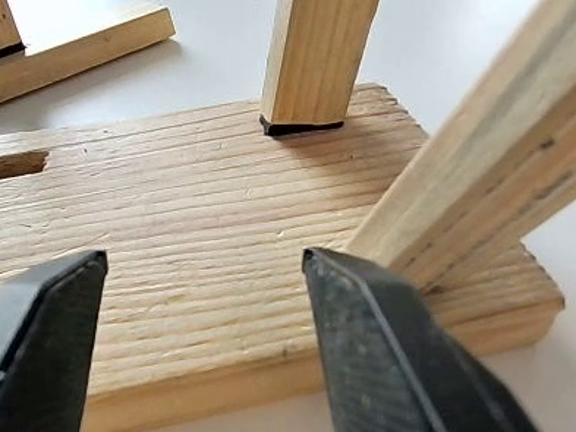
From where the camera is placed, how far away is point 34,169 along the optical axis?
0.176 m

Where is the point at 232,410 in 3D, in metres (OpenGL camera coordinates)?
(-0.017, -0.060, -0.133)

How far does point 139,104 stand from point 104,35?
6.0cm

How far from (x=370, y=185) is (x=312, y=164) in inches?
0.93

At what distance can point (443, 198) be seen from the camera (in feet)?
0.332

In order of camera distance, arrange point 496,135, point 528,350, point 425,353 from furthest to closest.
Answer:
point 528,350, point 496,135, point 425,353

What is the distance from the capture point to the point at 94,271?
89 mm

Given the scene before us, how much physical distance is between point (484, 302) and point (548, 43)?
0.083 meters

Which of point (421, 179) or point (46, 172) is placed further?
point (46, 172)

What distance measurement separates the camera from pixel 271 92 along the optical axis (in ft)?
0.619

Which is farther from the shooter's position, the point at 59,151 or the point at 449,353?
the point at 59,151

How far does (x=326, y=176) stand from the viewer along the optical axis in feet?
0.584

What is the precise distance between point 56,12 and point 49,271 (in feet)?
1.006

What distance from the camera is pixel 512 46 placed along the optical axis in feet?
0.275

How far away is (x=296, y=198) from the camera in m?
0.168

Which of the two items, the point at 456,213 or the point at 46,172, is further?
the point at 46,172

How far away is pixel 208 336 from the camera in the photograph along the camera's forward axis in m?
0.123

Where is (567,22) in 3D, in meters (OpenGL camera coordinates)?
(0.042, 0.029, -0.076)

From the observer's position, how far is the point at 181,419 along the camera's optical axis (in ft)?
0.417

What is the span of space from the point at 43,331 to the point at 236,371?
6.5cm

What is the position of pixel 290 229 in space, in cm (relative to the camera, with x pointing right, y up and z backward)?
(0.1, -0.5, -15.6)

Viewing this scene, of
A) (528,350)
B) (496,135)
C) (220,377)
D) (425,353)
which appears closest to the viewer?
(425,353)

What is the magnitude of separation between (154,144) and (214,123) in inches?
1.14
